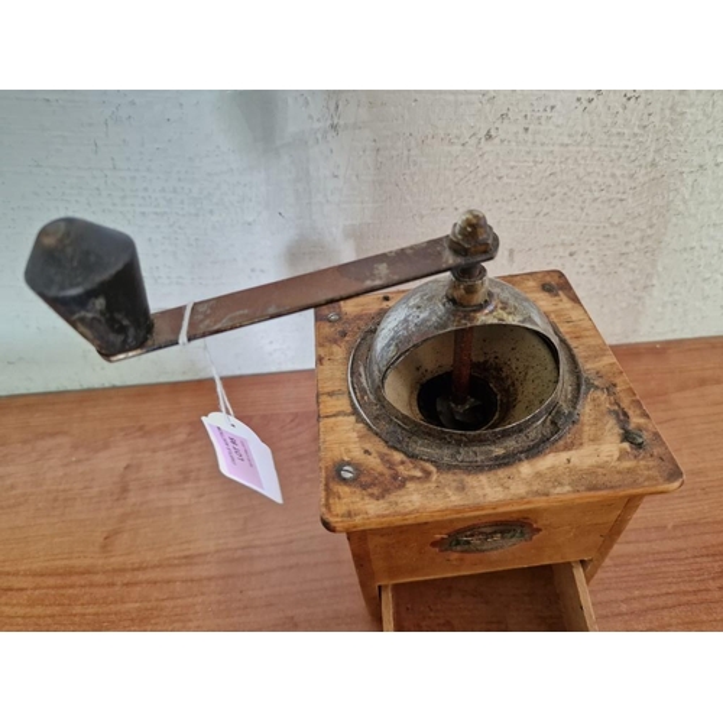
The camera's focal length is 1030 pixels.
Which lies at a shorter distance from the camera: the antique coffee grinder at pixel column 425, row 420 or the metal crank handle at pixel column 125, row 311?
The metal crank handle.
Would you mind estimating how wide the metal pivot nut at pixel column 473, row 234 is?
15 millimeters.
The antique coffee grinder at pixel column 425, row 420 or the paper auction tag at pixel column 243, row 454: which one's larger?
The antique coffee grinder.
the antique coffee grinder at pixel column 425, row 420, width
126 millimeters.
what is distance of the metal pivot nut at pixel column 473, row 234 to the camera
319 millimeters.
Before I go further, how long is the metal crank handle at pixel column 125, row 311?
139 millimeters.
